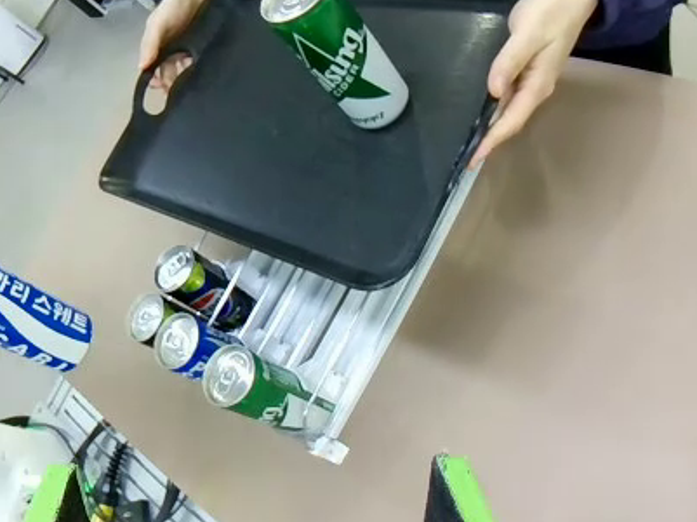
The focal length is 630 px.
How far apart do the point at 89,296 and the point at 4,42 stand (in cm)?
340.7

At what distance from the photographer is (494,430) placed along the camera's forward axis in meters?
0.515

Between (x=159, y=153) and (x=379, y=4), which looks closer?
(x=379, y=4)

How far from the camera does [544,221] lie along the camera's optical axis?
568 millimetres

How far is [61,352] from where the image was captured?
0.424 metres

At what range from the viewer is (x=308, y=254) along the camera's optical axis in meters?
0.478

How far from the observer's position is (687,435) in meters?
0.434

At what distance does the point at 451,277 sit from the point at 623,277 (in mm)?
162

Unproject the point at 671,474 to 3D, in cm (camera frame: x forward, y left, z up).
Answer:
(42.9, -25.5, -16.1)

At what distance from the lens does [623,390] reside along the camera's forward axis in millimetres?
475

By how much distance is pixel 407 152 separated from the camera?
474 mm

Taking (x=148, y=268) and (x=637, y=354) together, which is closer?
(x=637, y=354)

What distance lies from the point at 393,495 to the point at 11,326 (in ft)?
1.137

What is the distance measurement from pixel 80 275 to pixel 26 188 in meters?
2.451

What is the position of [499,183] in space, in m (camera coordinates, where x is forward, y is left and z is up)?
(0.608, -0.149, 0.075)

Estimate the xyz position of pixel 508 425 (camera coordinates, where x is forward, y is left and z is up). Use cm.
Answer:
(51.0, -13.6, -13.6)

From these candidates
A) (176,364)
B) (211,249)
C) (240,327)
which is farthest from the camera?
(211,249)

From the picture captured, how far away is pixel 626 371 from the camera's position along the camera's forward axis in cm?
48.0

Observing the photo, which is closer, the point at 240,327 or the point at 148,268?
the point at 240,327

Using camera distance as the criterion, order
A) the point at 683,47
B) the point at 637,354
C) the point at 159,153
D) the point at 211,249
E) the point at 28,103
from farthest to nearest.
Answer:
the point at 28,103 → the point at 683,47 → the point at 211,249 → the point at 159,153 → the point at 637,354

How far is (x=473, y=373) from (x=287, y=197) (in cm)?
22.1

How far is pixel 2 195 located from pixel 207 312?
3026mm

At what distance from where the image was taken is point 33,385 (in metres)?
2.299
